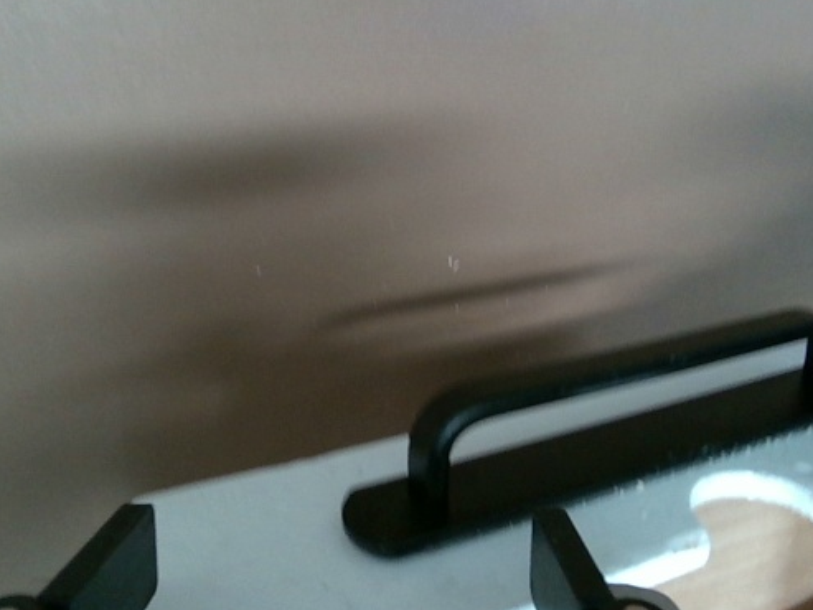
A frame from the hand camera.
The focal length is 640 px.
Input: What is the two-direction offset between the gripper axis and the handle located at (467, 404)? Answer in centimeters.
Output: Right: 3.4 centimeters; up: 2.3 centimeters.
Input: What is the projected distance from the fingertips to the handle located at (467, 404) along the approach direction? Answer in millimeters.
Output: 27 millimeters.
